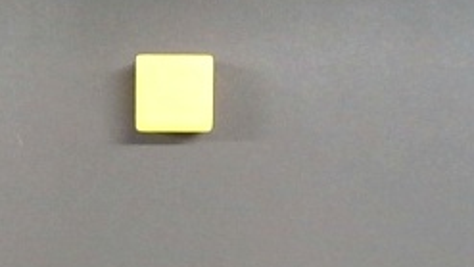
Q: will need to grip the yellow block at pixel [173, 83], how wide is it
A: 1.9 in.
